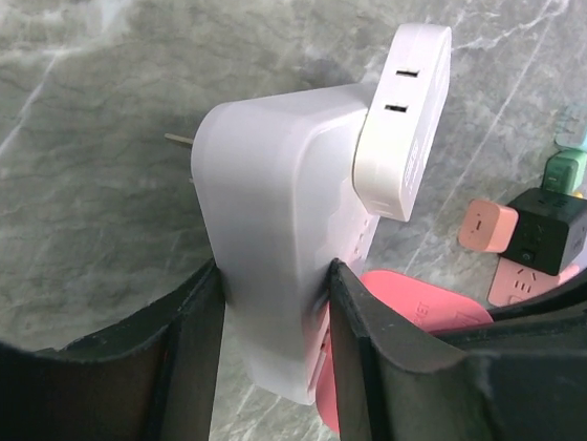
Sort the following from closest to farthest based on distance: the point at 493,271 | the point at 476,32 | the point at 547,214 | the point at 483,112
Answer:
1. the point at 476,32
2. the point at 483,112
3. the point at 547,214
4. the point at 493,271

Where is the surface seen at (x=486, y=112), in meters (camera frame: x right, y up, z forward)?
(0.152, 0.084, 0.319)

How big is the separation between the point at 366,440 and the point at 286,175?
5.7cm

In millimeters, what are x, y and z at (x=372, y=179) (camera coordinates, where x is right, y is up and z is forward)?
(25, 13, 130)

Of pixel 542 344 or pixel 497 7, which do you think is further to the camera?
pixel 497 7

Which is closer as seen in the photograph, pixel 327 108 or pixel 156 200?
pixel 327 108

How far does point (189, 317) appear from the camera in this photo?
92 millimetres

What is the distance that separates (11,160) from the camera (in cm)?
13.2

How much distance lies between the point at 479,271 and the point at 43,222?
385 mm

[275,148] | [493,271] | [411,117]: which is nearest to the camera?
[275,148]

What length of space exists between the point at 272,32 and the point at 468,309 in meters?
0.138

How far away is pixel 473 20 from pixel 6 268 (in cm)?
29.5

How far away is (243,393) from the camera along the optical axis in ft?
0.786

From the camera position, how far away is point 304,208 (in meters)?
0.107

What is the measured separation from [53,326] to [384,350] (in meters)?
0.141

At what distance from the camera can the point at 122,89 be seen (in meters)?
0.147

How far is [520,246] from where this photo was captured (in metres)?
0.400

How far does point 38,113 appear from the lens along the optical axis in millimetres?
133

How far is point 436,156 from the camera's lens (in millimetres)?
292

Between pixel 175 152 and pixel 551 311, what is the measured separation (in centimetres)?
15.8

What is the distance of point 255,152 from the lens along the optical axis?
98 mm

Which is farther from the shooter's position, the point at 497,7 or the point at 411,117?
the point at 497,7

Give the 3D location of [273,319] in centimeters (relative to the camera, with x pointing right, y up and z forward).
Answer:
(-0.7, -3.3, 13.5)
